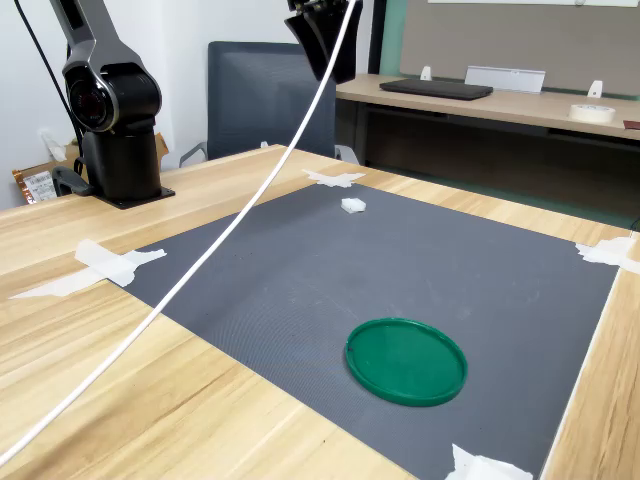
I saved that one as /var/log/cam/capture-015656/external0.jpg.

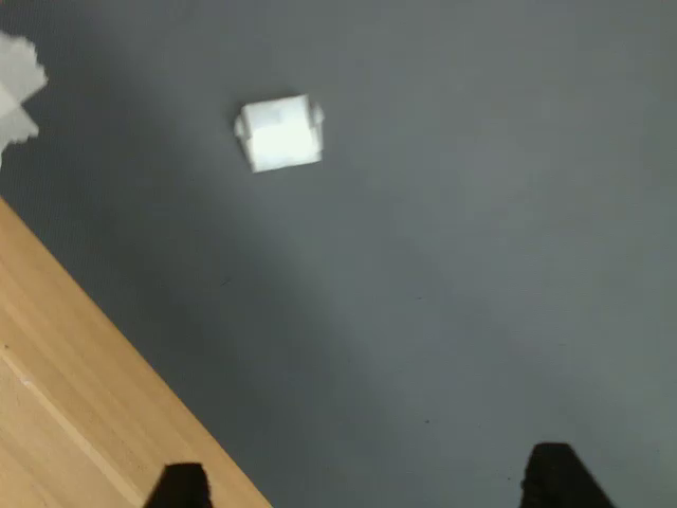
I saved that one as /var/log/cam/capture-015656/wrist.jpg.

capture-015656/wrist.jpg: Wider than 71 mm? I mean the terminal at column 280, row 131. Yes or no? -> no
